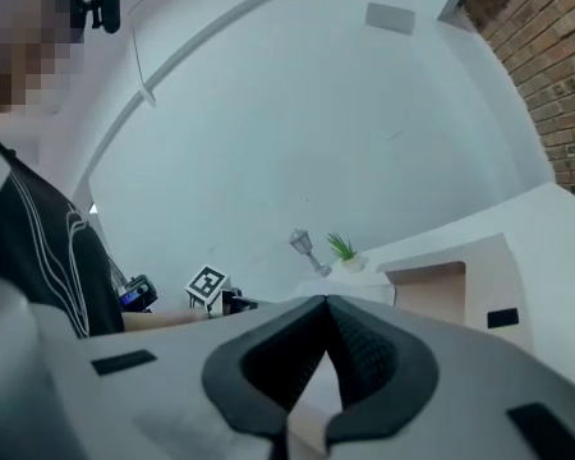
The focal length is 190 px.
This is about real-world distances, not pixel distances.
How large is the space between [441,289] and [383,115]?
27.90 inches

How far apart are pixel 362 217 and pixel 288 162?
0.394 metres

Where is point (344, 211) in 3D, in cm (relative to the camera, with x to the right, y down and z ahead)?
(23.5, -7.4, 78.1)

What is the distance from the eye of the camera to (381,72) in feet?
1.934

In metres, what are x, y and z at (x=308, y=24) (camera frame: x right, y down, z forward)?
(0.044, -0.962, 0.616)

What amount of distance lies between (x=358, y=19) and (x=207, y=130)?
920mm

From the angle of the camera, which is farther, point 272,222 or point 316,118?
point 272,222

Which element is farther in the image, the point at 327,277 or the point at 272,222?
the point at 272,222

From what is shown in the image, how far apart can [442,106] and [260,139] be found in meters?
0.832

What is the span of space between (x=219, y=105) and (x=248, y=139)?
0.255 m

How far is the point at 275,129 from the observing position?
2.564 feet

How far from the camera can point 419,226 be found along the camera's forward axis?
70.3 centimetres

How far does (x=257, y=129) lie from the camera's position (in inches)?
31.64

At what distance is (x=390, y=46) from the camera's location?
1.776ft

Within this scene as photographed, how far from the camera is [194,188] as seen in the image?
963 millimetres

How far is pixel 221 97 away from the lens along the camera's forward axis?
2.685 ft

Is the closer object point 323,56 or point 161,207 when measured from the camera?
point 323,56

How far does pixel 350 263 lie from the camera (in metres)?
0.526

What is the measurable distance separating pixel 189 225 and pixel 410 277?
1031mm

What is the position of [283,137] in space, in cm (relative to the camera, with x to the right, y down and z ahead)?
(-3.1, -39.4, 78.0)

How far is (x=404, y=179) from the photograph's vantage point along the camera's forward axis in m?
0.677
